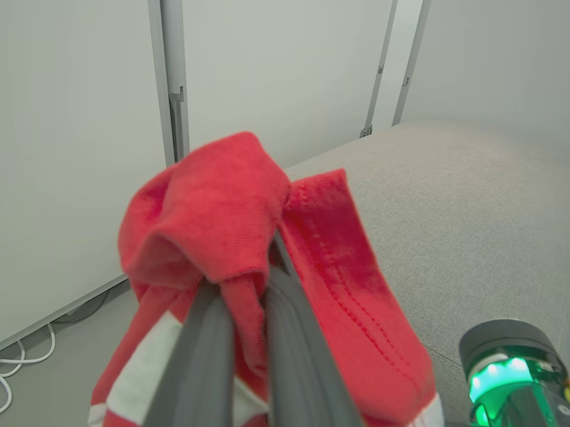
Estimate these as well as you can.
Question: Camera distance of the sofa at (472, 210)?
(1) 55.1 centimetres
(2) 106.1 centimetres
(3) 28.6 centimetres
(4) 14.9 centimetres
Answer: (1)

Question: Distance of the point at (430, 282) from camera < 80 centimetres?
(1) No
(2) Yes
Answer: (2)

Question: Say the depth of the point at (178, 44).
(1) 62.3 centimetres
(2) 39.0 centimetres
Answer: (1)

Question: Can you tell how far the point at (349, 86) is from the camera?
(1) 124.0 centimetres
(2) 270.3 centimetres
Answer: (1)

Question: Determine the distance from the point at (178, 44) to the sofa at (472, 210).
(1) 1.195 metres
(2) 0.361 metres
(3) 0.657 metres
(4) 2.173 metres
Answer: (3)

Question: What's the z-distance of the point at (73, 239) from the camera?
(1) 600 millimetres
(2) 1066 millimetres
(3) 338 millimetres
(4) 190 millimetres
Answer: (1)

